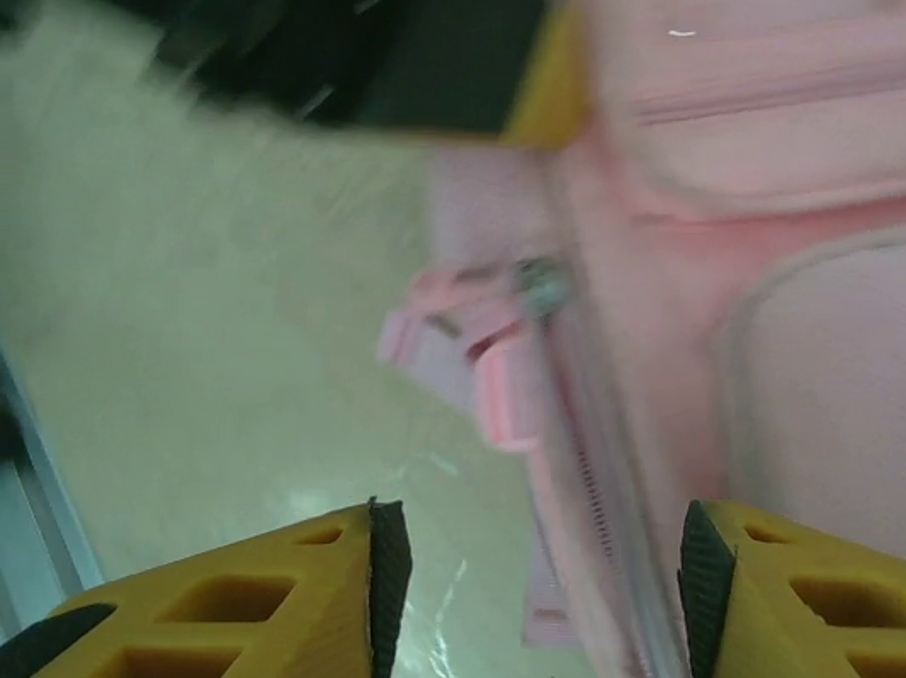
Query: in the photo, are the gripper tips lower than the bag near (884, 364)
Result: yes
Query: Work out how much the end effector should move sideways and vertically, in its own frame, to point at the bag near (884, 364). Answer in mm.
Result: 86 mm right, then 21 mm down
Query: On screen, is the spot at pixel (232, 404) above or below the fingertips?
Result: above
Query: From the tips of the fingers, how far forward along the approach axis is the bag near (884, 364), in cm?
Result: 7.6 cm
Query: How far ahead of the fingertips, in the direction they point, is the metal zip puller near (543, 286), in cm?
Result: 10.5 cm
